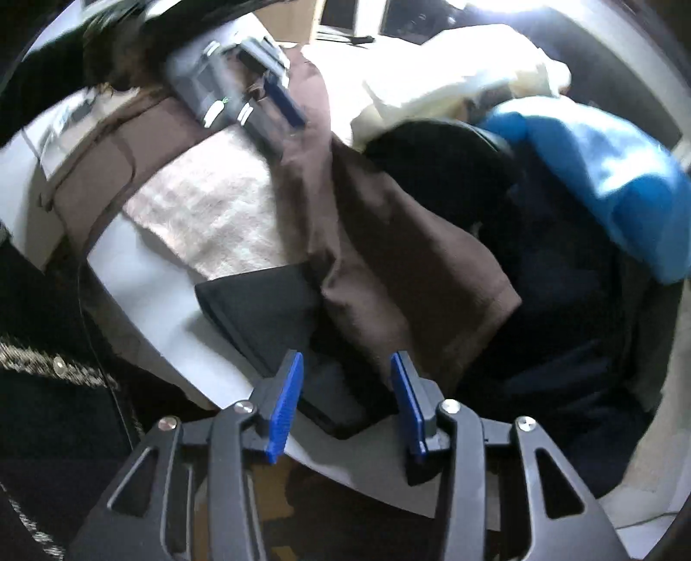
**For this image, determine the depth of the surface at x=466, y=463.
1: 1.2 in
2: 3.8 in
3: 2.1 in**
3

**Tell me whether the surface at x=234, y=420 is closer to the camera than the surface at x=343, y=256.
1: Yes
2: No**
1

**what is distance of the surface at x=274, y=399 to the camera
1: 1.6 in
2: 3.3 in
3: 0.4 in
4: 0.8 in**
2

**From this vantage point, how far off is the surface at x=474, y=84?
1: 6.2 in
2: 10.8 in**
1

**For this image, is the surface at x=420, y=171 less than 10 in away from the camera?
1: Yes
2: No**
1

